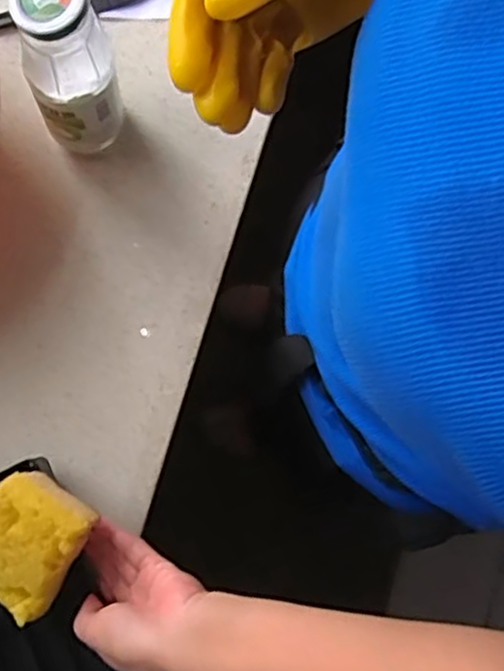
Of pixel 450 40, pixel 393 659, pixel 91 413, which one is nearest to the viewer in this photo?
pixel 450 40

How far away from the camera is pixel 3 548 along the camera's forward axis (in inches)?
17.57

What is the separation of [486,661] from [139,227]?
0.38 meters

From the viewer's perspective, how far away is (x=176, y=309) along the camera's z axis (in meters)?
0.56

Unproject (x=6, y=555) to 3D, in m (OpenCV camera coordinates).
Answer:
(-0.162, 0.146, 0.446)

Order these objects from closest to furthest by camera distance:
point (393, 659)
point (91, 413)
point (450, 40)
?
1. point (450, 40)
2. point (393, 659)
3. point (91, 413)

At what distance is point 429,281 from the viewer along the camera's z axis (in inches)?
9.24

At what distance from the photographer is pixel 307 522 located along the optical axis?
1145 mm

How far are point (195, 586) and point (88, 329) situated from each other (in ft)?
0.73

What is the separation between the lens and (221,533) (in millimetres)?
1142

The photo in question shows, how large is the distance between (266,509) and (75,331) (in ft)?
2.31

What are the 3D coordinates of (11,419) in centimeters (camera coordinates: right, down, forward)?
(-19.0, 6.7, 53.2)

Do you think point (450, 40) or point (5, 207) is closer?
point (450, 40)

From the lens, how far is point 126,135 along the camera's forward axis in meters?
0.57

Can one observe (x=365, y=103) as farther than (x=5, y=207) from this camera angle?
No

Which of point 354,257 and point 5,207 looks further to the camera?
point 5,207

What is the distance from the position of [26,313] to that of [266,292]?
0.79 meters

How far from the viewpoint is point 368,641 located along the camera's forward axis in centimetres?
37.2

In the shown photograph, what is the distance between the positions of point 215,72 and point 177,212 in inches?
10.90

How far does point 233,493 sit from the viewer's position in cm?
119.0

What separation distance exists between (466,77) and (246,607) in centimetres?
30.3

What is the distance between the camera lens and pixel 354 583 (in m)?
1.07

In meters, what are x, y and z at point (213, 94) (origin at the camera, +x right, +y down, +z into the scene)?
(-0.017, -0.105, 0.299)
